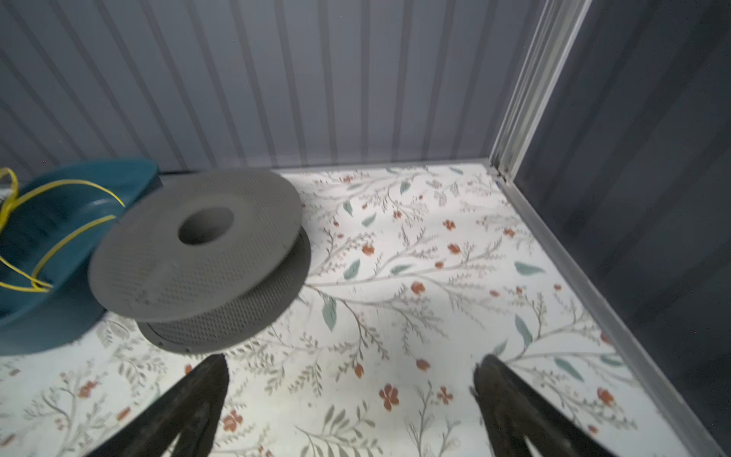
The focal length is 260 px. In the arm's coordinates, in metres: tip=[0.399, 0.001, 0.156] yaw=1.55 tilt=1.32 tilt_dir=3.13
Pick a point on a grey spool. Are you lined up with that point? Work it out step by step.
Grey spool: pixel (198, 253)
Going straight down, the gripper lands at: (353, 453)
Gap right in the picture ≈ -0.144 m
Gap up in the picture ≈ 0.128 m
Picture right, in the arm's axes = (cos(yaw), sin(yaw)) = (cos(1.55), sin(1.55)) = (0.021, 1.000)
Picture up, in the arm's axes = (-sin(yaw), cos(yaw)) = (-1.000, 0.021)
Move = gap right × picture right + gap up × picture up = -0.144 × (0.021, 1.000) + 0.128 × (-1.000, 0.021) = (-0.131, -0.141) m
New position = tip + move = (0.399, 0.001) + (-0.131, -0.141) = (0.268, -0.140) m
Distance to move = √((-0.131)² + (-0.141)²) = 0.192 m
Lined up (within 0.02 m)? 0.192 ≥ 0.02, so no
